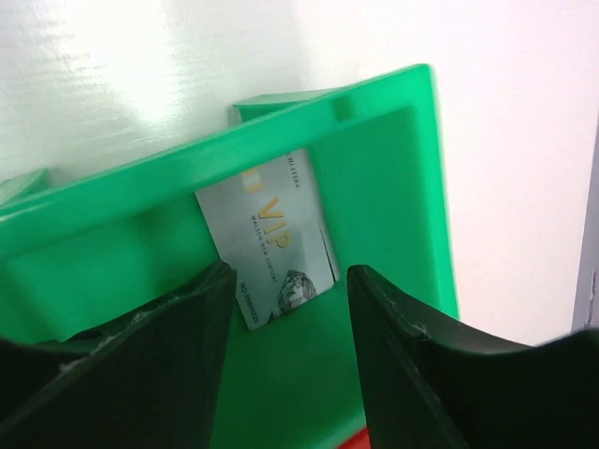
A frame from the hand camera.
- How much do the fingers need to go left or right to get in line with the pale credit card?
- 0.5 inches to the left
- How far should I advance the hand so its fingertips are level with the pale credit card?
- roughly 1.4 inches
